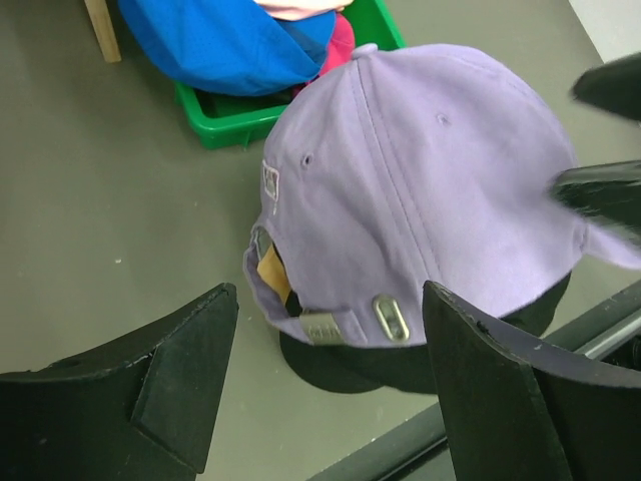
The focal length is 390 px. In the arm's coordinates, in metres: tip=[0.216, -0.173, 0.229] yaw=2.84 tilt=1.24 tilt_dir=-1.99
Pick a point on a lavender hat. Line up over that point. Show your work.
Lavender hat: pixel (411, 165)
Spot straight below the gripper: (289, 316)
Gap right in the image ≈ 0.031 m
Gap up in the image ≈ 0.053 m
Image right, in the arm's axes = (cos(yaw), sin(yaw)) = (cos(2.84), sin(2.84)) = (-0.955, 0.297)
Image up, in the arm's axes = (-sin(yaw), cos(yaw)) = (-0.297, -0.955)
Move = gap right * image right + gap up * image up = 0.031 * (-0.955, 0.297) + 0.053 * (-0.297, -0.955) = (-0.045, -0.041) m
Goal = tip + move = (0.216, -0.173) + (-0.045, -0.041) = (0.171, -0.214) m
Distance to move = sqrt((-0.045)^2 + (-0.041)^2) = 0.061 m
Lined up before moving (within 0.02 m)? 0.061 >= 0.02, so no
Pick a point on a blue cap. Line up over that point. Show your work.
Blue cap: pixel (218, 47)
Spot straight below the gripper: (289, 316)
Gap right in the image ≈ -0.054 m
Gap up in the image ≈ 0.186 m
Image right, in the arm's axes = (cos(yaw), sin(yaw)) = (cos(2.84), sin(2.84)) = (-0.955, 0.297)
Image up, in the arm's axes = (-sin(yaw), cos(yaw)) = (-0.297, -0.955)
Move = gap right * image right + gap up * image up = -0.054 * (-0.955, 0.297) + 0.186 * (-0.297, -0.955) = (-0.004, -0.194) m
Goal = tip + move = (0.216, -0.173) + (-0.004, -0.194) = (0.212, -0.367) m
Distance to move = sqrt((-0.004)^2 + (-0.194)^2) = 0.194 m
Lined up before moving (within 0.02 m)? 0.194 >= 0.02, so no
